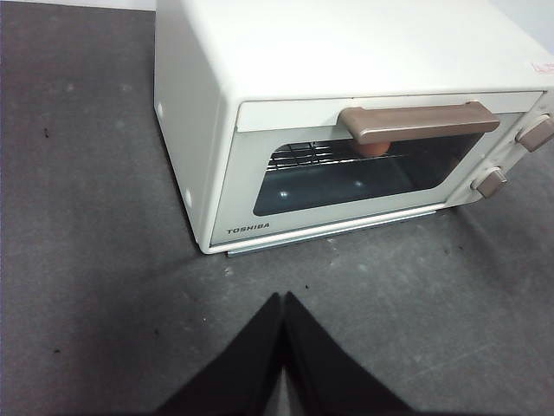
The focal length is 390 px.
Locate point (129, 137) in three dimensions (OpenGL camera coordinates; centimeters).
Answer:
(-17.9, 8.3, -45.9)

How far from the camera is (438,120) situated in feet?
0.929

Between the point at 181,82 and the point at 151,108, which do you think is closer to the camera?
the point at 181,82

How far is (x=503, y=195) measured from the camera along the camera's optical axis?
578 mm

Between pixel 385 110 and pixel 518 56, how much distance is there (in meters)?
0.187

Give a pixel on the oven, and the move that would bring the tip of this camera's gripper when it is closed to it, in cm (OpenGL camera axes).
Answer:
(286, 52), offset (0.1, 13.3, -13.9)

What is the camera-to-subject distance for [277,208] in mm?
344

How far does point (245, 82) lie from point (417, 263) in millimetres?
316

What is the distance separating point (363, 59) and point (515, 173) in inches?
18.21

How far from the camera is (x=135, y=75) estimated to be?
53.2 centimetres

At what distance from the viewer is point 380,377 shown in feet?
1.169

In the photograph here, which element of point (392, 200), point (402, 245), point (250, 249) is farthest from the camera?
point (402, 245)

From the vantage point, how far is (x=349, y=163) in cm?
50.6

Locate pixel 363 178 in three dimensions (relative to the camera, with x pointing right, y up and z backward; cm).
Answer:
(10.1, 3.8, -49.3)

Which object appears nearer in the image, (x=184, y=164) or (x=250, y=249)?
(x=184, y=164)

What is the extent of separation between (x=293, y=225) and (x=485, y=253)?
0.878ft

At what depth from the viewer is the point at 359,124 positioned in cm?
25.6

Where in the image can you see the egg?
(372, 149)

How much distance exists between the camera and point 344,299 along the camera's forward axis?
39.7 centimetres
